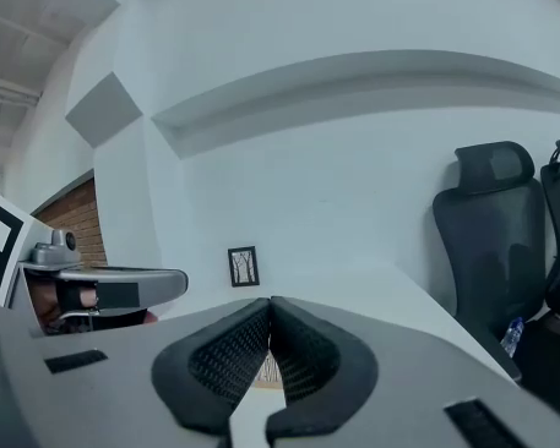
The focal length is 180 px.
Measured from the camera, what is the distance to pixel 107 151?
0.589 metres

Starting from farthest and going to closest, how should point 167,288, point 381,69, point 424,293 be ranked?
point 381,69 → point 424,293 → point 167,288

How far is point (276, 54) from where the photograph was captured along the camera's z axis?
45.0 cm

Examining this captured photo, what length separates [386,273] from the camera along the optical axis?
598 mm

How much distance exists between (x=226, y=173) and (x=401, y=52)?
76.1 cm

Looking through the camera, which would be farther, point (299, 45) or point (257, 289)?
point (257, 289)

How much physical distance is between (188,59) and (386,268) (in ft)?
3.527

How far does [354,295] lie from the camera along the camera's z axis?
52.4 cm

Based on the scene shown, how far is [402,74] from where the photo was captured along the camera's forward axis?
1.692 ft

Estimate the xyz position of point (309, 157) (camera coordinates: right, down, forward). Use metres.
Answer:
(0.107, -0.238, 0.636)

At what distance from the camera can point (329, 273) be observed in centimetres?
68.0

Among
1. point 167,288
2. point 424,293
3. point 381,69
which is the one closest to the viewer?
point 167,288

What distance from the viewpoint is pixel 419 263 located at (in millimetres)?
615

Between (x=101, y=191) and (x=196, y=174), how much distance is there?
464 millimetres

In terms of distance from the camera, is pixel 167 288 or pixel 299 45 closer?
pixel 167 288

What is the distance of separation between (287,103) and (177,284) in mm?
703

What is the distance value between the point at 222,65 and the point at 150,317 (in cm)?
70.8

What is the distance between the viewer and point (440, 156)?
54.7 cm

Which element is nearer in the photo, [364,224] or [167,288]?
[167,288]

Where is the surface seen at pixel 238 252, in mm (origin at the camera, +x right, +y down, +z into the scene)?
(-162, 114, 714)

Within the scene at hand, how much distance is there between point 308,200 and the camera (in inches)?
25.92

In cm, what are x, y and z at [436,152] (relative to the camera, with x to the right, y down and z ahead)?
(58.7, -25.3, 54.8)

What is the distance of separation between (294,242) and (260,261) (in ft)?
0.506
